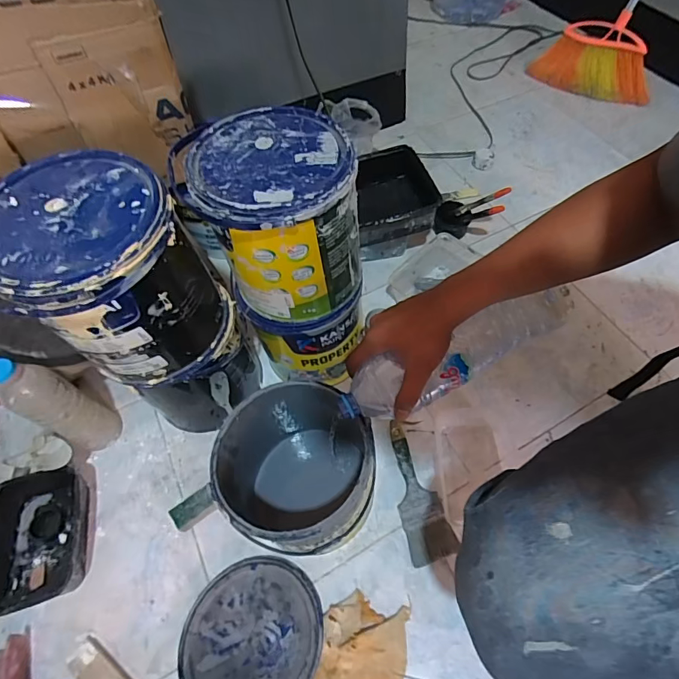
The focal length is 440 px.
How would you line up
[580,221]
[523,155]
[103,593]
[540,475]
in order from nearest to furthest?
[540,475] → [580,221] → [103,593] → [523,155]

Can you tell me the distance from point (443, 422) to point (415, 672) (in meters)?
0.327

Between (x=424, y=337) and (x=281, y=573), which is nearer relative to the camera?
(x=424, y=337)

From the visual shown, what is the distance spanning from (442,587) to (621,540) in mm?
359

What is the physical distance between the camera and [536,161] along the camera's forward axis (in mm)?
1015

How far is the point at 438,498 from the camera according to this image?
62.4 centimetres

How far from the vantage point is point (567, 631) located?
0.927ft

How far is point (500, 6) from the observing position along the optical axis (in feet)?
4.430

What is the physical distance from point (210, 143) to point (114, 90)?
210 mm

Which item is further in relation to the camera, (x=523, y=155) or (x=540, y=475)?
(x=523, y=155)

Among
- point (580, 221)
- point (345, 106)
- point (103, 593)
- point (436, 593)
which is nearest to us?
point (580, 221)

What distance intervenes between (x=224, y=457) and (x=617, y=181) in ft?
1.718

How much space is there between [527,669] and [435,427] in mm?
412

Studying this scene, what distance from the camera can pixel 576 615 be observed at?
0.281m

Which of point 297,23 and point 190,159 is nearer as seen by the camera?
point 190,159

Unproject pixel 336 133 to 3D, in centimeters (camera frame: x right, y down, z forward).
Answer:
(0.0, -23.4, 49.2)

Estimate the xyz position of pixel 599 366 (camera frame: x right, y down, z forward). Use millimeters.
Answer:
(458, 45, 717)

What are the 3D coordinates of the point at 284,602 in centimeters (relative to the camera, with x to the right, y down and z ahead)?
(-6.7, 34.1, 59.0)

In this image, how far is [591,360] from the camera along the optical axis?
72.6 centimetres

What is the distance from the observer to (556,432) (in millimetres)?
673

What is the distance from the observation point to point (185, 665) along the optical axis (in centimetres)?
57.6

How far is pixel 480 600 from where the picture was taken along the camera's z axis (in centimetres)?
32.1

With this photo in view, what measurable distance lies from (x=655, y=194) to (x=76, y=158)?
0.579 meters
